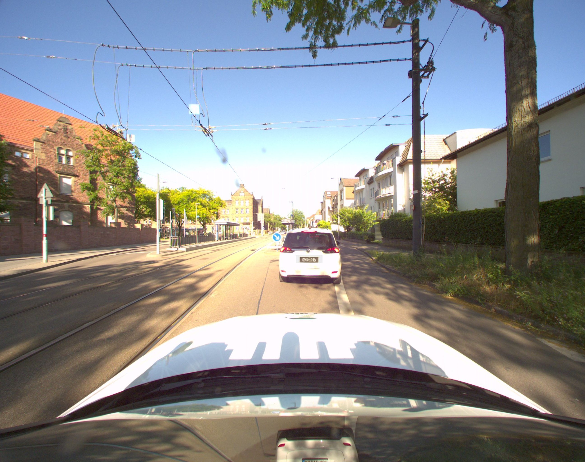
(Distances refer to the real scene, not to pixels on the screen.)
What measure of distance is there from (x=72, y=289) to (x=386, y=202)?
92.7 feet

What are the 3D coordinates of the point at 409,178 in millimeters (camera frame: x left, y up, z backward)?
(-12147, 5440, -23461)

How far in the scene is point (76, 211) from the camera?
1241 inches

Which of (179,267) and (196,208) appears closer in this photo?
(179,267)

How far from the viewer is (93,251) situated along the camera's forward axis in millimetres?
18675

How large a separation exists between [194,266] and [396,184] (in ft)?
75.1

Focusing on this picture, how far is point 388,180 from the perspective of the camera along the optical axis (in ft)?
87.5

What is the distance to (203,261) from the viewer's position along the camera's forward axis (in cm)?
1168

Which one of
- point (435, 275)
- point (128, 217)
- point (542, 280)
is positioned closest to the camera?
point (542, 280)

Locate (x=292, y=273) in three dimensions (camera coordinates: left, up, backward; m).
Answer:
(0.10, -1.15, -5.88)

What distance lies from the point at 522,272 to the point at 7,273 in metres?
15.9

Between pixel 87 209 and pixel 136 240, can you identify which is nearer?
pixel 136 240

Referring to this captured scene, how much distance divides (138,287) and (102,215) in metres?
38.8

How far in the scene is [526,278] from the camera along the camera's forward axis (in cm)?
443

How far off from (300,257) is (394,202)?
22.8 meters

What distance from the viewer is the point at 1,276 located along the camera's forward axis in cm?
794

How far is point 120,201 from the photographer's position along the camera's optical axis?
32.5m

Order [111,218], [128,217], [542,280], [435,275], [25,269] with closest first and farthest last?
[542,280]
[435,275]
[25,269]
[111,218]
[128,217]

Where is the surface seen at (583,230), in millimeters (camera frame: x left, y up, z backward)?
(-7842, -16, -5985)

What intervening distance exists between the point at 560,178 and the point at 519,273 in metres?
10.6

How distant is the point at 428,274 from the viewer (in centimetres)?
623

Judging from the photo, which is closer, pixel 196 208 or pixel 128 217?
pixel 128 217

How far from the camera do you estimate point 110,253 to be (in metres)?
17.1
